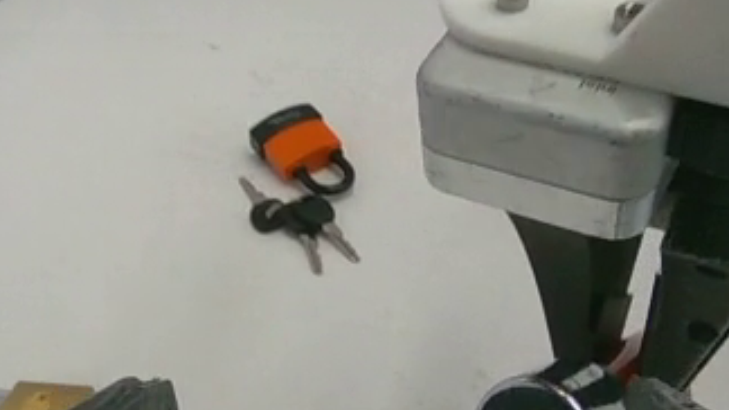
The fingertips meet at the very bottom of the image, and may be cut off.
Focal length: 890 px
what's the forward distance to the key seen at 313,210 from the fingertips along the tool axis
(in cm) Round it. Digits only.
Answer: 28
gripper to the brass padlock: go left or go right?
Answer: left
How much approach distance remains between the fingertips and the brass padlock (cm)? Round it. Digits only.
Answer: 14
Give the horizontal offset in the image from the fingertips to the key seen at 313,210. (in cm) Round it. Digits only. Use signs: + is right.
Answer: -5
